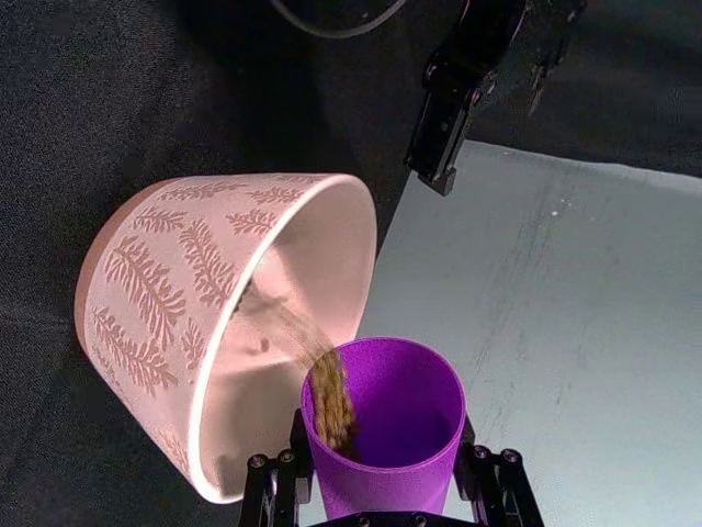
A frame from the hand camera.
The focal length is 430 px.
What's the depth of the point at (426,291) in this frame? Tell me briefly.

Somewhere near 77.7 cm.

Quick one: the point at (123,144) nearer the lens than the bowl at (166,298)? True or false?

false

How far is the point at (368,275) from me, looking through this camera? Tell me briefly.

Around 23.2 cm.

The point at (677,42) to the bowl at (166,298), how far? Tell me briefly.

About 72.3 cm.

Work out how far the point at (449,254) is from the camera's viewpoint. Tell me briefly.

I'd estimate 78.0 cm.

Is the point at (54,187) nearer the camera than the point at (677,42), or is it the reverse? Tell me briefly.

The point at (54,187) is closer to the camera.

So how far away from us is the point at (202,42) in this picture? Tell me briefly.

Around 17.7 cm.

